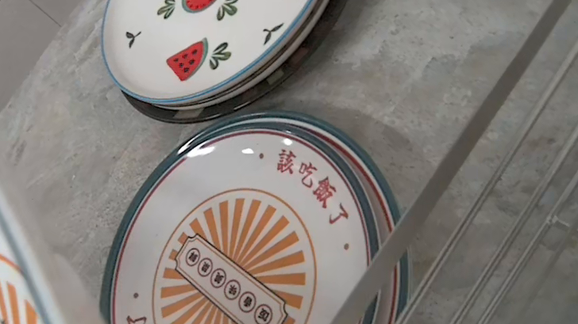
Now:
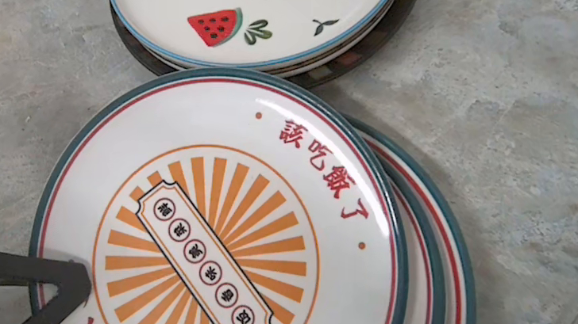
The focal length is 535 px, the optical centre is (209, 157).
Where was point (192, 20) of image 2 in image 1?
[169, 61]
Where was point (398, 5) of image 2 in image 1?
out of view
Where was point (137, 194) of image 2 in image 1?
moved
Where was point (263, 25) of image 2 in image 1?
[224, 48]
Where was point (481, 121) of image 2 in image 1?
[437, 78]
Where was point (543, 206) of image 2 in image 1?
[501, 149]
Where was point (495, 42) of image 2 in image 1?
out of view
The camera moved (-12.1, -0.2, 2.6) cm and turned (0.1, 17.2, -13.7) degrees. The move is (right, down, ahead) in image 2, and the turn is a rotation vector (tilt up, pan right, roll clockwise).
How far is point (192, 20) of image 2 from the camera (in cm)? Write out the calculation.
Same point in image 1: (169, 61)
Lens distortion: small, but non-square pixels can throw off triangulation
Depth ≈ 35.9 cm
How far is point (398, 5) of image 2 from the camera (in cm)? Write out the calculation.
Same point in image 1: out of view, so can't triangulate
Depth ≈ 34.2 cm
